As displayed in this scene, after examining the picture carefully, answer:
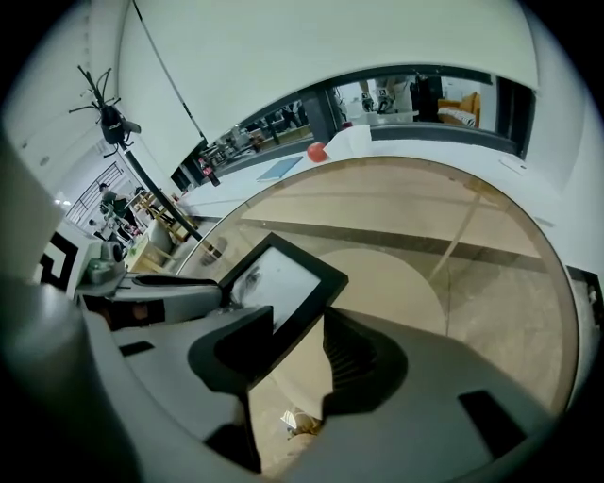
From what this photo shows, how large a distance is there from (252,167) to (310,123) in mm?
558

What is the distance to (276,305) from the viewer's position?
0.363 feet

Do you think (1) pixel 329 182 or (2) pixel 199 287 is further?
(1) pixel 329 182

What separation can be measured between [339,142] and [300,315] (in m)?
0.506

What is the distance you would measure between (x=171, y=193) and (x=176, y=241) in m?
0.863

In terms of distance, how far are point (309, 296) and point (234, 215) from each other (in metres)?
0.294

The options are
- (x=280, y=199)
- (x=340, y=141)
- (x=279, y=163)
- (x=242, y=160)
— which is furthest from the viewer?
(x=242, y=160)

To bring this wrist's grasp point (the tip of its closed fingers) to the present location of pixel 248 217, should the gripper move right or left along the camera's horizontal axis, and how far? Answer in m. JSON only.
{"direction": "left", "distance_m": 0.123}

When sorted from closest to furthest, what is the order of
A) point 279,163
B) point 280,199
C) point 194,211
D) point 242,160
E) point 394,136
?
point 280,199 → point 394,136 → point 279,163 → point 242,160 → point 194,211

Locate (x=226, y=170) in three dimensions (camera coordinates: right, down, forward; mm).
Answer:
(-695, -639, 1172)

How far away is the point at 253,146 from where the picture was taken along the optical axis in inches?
44.15

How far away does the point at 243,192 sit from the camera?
0.761 meters

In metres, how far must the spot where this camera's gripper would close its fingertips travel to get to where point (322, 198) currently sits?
0.291

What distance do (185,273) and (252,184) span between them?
530 mm

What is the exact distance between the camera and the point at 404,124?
44.2 centimetres

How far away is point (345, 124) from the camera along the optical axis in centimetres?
74.2

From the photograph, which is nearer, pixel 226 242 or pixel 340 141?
pixel 226 242

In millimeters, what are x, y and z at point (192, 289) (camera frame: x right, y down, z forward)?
(-97, 45, 106)

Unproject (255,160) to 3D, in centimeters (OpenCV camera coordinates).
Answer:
(-33.2, -57.2, 94.9)

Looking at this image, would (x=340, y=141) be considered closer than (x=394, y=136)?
Yes

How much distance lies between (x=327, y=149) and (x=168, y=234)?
2294 mm

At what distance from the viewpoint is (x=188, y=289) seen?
4.07 inches

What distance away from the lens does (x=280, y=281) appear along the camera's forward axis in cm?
12.0

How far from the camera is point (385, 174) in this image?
0.262m

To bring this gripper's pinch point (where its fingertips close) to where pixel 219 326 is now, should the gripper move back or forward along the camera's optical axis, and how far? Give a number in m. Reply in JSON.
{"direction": "back", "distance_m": 0.048}

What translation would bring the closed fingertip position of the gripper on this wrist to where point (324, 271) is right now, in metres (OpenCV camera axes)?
(0.026, -0.027, 0.007)

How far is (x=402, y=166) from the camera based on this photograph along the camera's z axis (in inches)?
9.23
